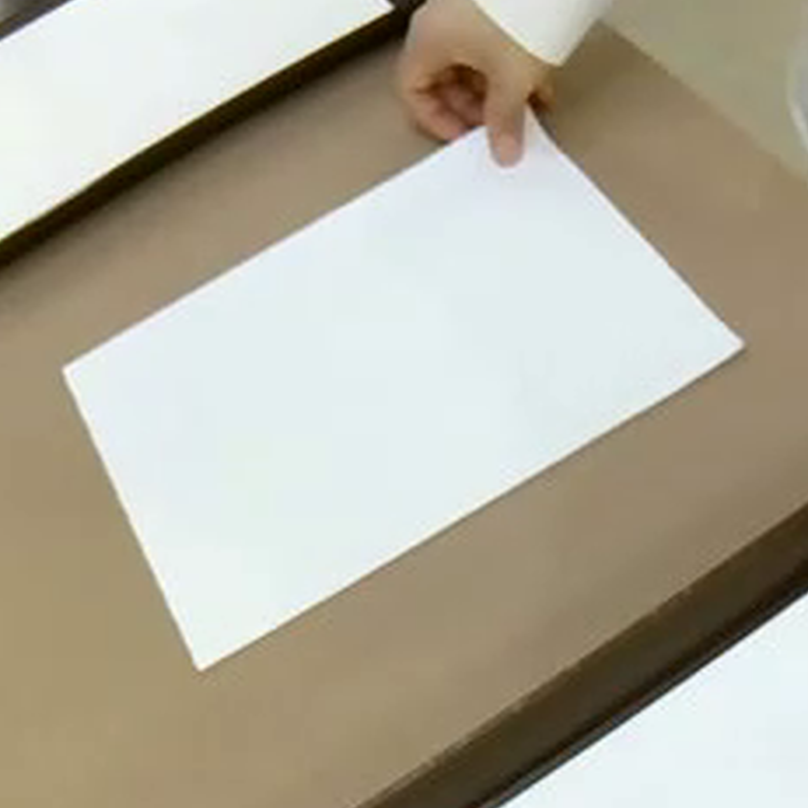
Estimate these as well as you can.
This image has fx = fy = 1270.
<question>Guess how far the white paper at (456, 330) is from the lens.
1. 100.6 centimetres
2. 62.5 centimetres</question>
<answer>2</answer>
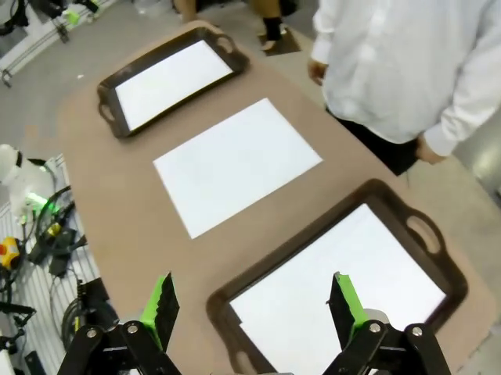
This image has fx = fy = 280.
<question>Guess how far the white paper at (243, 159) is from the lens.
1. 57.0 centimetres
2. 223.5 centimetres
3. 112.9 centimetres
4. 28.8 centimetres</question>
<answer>1</answer>
